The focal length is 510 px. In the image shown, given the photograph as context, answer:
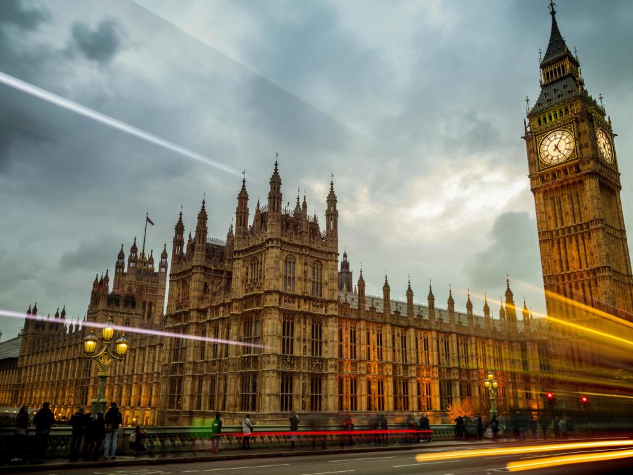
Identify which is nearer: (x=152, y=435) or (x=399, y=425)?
(x=152, y=435)

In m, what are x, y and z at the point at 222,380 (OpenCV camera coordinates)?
(-8.21, 12.54, 44.81)

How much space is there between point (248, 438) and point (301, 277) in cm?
1892

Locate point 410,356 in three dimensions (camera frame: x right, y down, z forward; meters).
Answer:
(9.39, 11.81, 50.28)

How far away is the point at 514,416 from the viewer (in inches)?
1658

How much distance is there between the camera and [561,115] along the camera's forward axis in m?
71.9

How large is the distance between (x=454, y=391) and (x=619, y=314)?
23.2 m

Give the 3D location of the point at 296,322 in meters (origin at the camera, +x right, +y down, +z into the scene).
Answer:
(-1.62, 7.00, 41.90)

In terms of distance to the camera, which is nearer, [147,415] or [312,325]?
[312,325]

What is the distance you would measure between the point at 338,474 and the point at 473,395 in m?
43.2

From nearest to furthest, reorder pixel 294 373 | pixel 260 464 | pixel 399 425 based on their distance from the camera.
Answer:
1. pixel 260 464
2. pixel 399 425
3. pixel 294 373

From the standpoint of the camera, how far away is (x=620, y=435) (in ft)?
55.3

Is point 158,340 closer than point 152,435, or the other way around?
point 152,435

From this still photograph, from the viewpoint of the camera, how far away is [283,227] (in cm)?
4429

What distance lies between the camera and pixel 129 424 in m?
67.1

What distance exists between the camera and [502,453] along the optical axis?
81.2 ft

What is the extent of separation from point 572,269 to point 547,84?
29.5 m

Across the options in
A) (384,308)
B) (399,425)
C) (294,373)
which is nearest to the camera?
(399,425)

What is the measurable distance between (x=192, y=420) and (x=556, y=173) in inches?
2237

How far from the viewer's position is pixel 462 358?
5609 cm

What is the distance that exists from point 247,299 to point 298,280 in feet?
15.8

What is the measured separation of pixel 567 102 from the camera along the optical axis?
71276 mm

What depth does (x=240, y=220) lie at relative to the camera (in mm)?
46810
